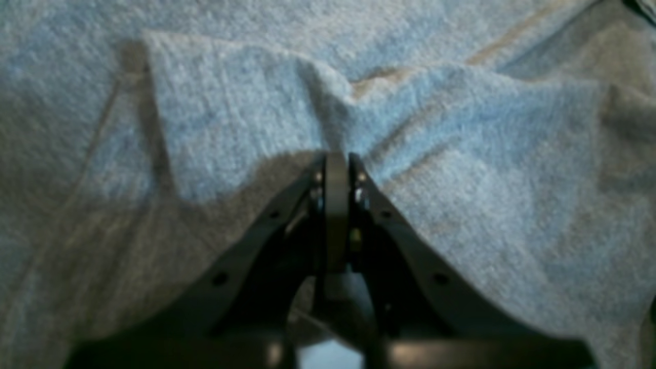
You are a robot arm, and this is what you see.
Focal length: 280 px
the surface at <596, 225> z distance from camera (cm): 14.1
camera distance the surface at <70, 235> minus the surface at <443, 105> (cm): -2.8
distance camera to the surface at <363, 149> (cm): 12.3
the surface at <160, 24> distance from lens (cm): 11.3
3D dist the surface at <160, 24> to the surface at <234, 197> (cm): 7.8
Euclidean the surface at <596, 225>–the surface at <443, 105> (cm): 10.2
